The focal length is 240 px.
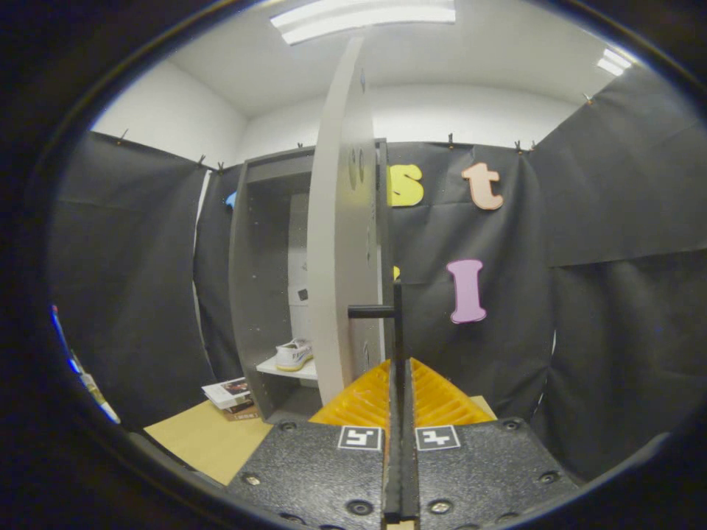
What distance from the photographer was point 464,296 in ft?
3.230

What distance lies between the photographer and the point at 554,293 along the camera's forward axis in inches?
33.74

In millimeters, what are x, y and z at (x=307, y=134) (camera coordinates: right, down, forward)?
(-379, -1078, 1494)

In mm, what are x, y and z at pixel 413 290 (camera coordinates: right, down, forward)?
(268, 131, 1056)

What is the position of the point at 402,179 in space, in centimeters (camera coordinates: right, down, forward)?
(22.7, -49.0, 110.9)

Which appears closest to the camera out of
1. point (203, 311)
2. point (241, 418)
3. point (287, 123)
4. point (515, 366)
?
point (241, 418)

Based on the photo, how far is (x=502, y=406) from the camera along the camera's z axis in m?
0.888

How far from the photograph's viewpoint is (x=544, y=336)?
0.856 metres

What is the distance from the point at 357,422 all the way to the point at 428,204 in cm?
113.2

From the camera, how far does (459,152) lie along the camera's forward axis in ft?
3.487

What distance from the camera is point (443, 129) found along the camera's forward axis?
1190 millimetres

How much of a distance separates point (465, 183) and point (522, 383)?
4.028 ft

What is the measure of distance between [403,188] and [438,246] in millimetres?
375

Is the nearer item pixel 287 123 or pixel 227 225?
pixel 227 225

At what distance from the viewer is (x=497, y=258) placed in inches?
37.78

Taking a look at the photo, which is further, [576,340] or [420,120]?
[420,120]

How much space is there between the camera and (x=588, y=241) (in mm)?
601

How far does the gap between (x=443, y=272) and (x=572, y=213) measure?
0.681m

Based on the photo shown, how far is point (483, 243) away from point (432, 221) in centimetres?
26.4

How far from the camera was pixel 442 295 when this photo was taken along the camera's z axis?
3.352 ft

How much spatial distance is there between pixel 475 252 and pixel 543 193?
0.519 m

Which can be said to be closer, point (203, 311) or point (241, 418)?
point (241, 418)

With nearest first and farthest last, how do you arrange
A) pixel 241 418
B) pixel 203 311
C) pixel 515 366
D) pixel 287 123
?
pixel 241 418 → pixel 515 366 → pixel 203 311 → pixel 287 123
